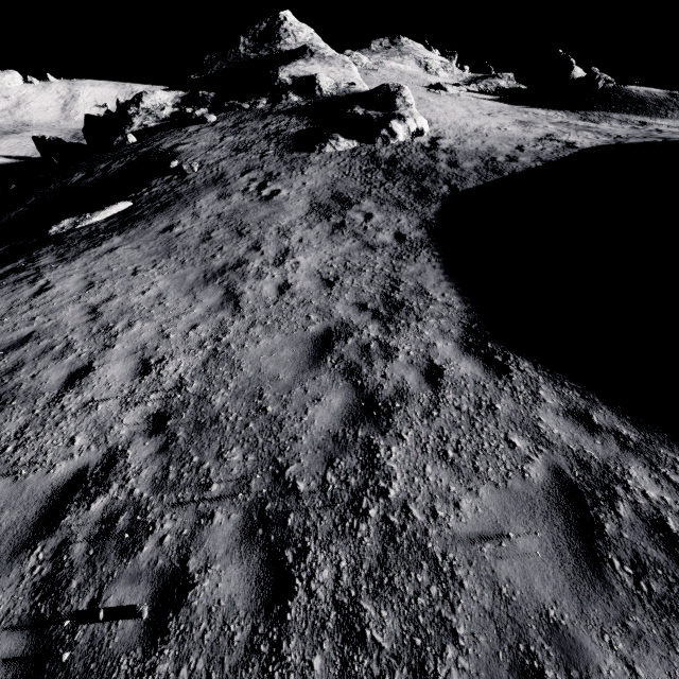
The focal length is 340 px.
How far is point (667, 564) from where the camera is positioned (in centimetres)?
312

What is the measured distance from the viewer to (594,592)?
2.98 m

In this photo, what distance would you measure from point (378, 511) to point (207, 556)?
1825mm

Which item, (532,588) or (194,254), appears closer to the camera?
(532,588)

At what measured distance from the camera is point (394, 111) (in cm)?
1927

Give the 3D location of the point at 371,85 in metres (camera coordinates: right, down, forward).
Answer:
(2.95, -23.13, 30.91)

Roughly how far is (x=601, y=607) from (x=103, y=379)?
6876mm

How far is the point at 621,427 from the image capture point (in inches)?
171

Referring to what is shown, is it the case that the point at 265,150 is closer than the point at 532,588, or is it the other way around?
the point at 532,588

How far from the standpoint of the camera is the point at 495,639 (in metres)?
2.81

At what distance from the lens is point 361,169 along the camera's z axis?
1544 cm

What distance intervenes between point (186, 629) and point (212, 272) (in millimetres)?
7204

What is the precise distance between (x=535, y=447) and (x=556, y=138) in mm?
20055

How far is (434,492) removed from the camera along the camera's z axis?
148 inches

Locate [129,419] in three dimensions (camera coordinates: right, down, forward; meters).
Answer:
(-3.07, 1.17, 4.97)

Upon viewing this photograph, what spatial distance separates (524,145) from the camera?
651 inches

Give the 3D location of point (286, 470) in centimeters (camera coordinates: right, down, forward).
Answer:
(-64, 160, 414)

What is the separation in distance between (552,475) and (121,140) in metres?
32.8

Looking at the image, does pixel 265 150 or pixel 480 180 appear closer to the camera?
pixel 480 180

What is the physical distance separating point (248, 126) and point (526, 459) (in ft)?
83.7

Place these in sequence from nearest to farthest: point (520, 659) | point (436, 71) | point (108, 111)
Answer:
1. point (520, 659)
2. point (108, 111)
3. point (436, 71)

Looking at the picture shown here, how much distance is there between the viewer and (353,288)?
301 inches

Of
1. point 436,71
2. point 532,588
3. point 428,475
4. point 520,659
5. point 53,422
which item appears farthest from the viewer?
point 436,71
